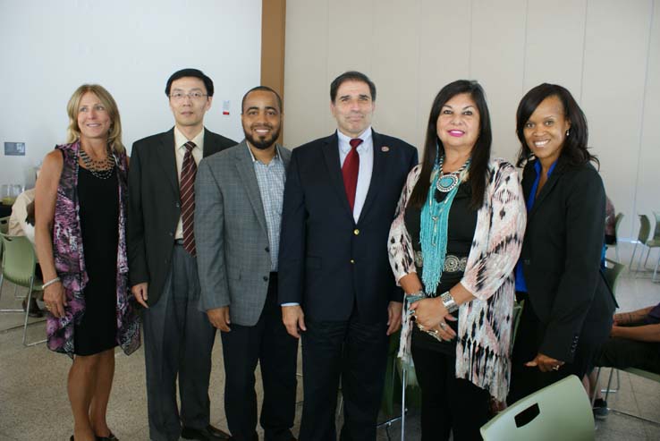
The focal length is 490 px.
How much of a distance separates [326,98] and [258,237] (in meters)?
7.78

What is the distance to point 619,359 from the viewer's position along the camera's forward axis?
279 centimetres

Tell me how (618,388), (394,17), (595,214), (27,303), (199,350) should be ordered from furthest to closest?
(394,17), (27,303), (618,388), (199,350), (595,214)

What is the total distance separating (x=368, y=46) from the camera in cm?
931

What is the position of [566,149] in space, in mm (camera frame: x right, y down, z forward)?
(959, -287, 1986)

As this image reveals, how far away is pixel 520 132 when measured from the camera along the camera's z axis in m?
2.13

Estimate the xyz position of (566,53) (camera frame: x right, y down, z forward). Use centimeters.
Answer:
(386, -273, 799)

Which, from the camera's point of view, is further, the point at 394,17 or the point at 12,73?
the point at 394,17

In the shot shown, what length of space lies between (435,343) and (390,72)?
794 cm

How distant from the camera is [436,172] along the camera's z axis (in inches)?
80.9

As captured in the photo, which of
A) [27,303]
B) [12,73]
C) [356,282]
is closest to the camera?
[356,282]

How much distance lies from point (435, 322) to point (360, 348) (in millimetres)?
468

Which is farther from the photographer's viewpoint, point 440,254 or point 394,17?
point 394,17

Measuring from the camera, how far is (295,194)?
7.35 feet

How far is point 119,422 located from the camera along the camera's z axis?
9.64 ft

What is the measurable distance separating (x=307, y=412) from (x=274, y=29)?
853 centimetres

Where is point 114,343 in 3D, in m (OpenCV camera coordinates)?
(-1.13, 0.64, 2.56)

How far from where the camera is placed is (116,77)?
21.3ft

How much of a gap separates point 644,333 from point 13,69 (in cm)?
656

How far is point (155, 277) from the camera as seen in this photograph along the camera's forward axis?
2475 millimetres

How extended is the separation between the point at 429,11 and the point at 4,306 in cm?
788

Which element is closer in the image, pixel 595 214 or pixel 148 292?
pixel 595 214

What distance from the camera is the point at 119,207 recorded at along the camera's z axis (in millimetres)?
2506
